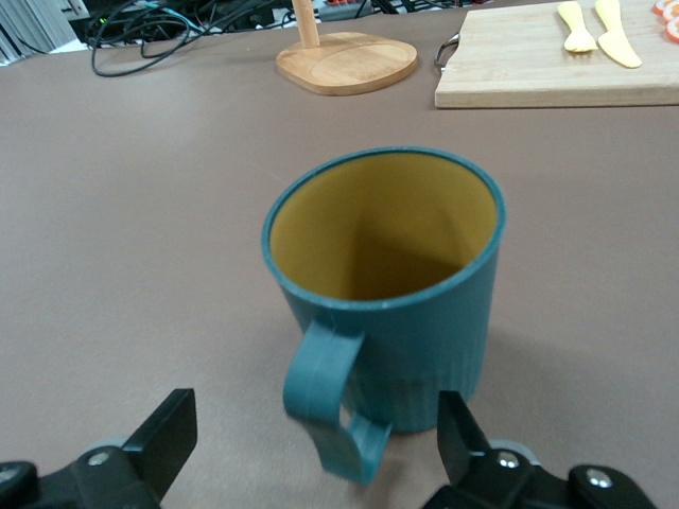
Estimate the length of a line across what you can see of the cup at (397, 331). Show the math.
Actual span ≈ 11.6 cm
Endpoints: (372, 150), (411, 430)
Apparent span = √((411 - 372)² + (430 - 150)²) = 283 px
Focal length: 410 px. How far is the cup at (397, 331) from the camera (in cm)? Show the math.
Distance = focal length · actual span / apparent span = 410 · 11.6 / 283 = 16.8 cm
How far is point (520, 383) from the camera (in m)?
0.188
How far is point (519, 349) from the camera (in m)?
0.200
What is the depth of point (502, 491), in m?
0.092
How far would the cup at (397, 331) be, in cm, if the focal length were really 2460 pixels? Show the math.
Distance = focal length · actual span / apparent span = 2460 · 11.6 / 283 = 100.8 cm
